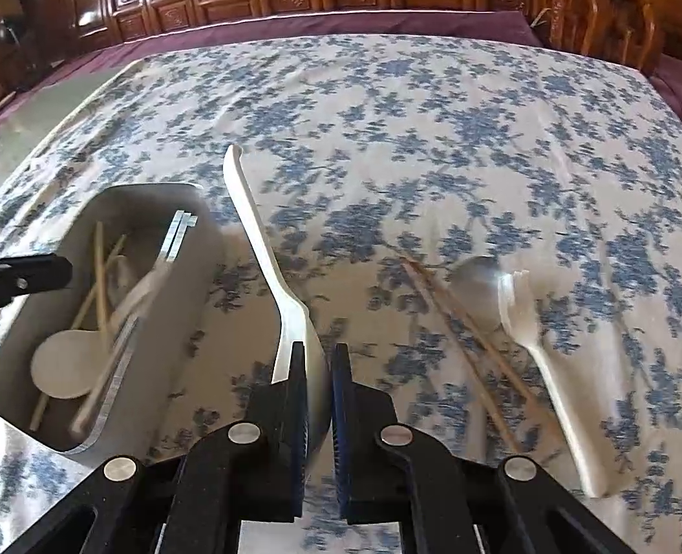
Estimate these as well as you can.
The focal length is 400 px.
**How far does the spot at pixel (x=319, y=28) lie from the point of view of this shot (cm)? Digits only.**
94.3

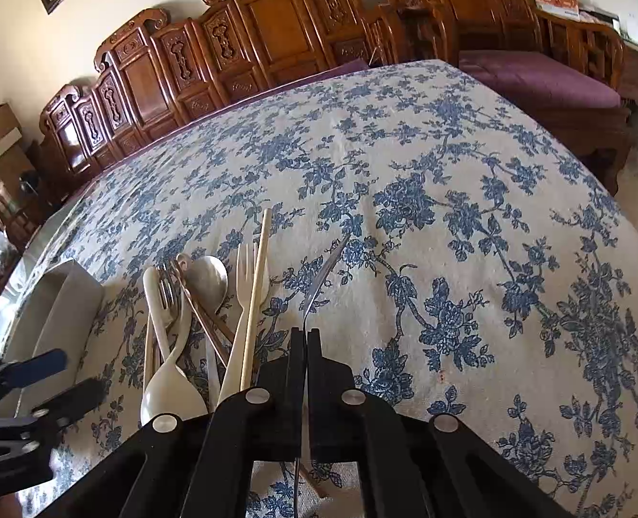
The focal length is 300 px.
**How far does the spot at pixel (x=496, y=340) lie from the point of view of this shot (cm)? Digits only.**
13.4

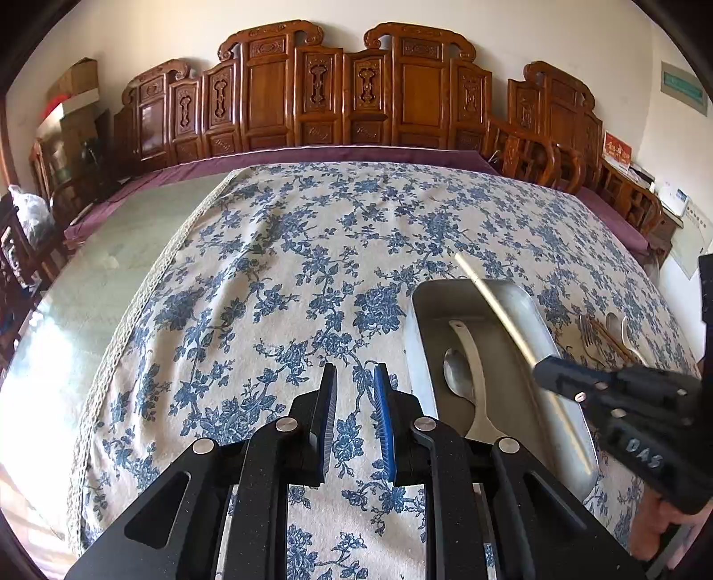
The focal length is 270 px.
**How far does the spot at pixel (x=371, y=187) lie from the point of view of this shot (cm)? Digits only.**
48.7

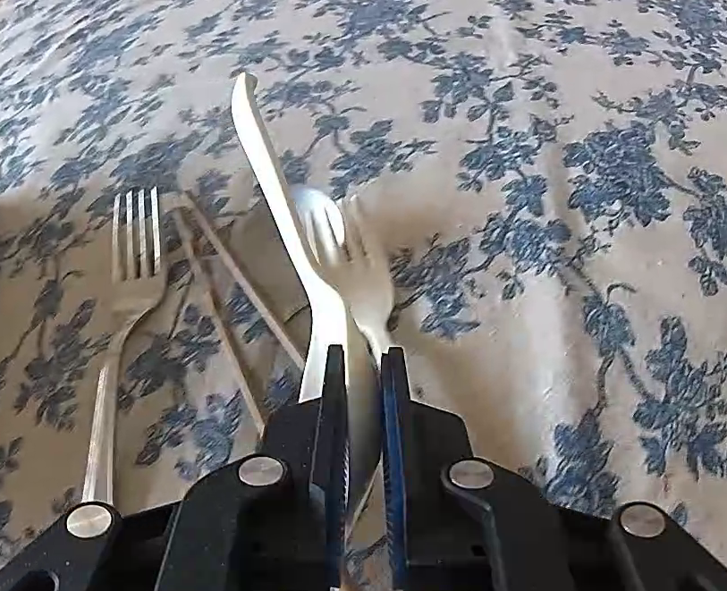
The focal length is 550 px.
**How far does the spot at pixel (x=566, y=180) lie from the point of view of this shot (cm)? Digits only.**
22.1

